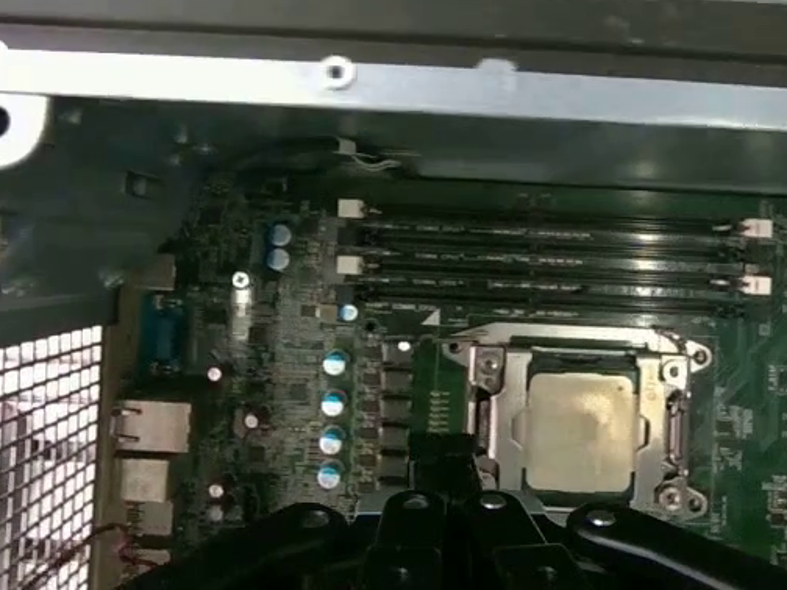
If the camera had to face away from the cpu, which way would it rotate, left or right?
Left.
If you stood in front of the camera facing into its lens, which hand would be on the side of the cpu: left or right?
Left.
